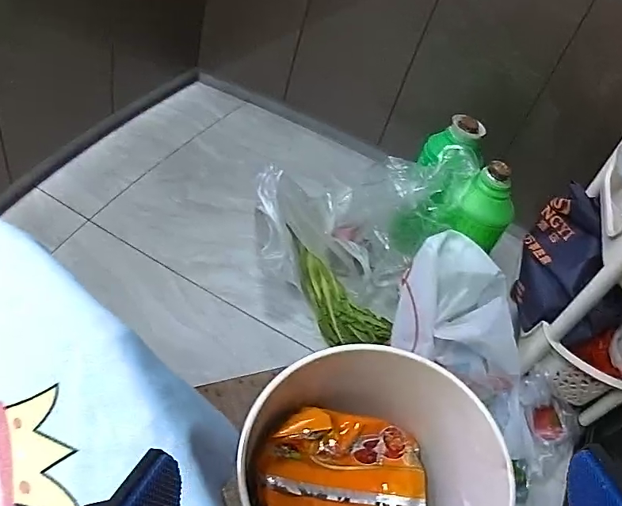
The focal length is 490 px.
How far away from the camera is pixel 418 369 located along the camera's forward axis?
1.158 feet

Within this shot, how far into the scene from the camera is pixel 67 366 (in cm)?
19.8

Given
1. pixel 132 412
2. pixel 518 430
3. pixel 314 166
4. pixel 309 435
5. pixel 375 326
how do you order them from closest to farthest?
pixel 132 412 → pixel 309 435 → pixel 518 430 → pixel 375 326 → pixel 314 166

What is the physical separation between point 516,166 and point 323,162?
49.2 cm

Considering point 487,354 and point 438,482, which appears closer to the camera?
point 438,482

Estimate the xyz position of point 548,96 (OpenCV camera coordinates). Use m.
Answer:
(0.517, -0.370, 0.967)

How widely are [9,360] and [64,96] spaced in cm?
97.6

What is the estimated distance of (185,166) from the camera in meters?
1.161

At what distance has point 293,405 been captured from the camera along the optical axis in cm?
36.0

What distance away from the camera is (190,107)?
4.376 ft

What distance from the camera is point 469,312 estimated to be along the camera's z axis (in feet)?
2.580

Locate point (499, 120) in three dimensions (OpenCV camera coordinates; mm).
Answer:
(432, -326, 1065)

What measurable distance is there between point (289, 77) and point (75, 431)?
1237 millimetres

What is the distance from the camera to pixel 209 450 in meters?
0.226

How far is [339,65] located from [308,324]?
0.677 meters

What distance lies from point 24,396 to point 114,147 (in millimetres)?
1101

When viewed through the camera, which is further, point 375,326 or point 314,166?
point 314,166

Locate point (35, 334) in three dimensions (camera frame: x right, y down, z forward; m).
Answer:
(-0.134, 0.033, 0.205)

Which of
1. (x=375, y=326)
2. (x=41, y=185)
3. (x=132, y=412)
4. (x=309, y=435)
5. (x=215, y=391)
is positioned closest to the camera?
(x=132, y=412)

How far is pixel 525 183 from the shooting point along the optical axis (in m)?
1.126

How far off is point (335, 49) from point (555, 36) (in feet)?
1.757

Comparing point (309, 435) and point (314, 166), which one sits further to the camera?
point (314, 166)

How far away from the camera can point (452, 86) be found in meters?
1.075
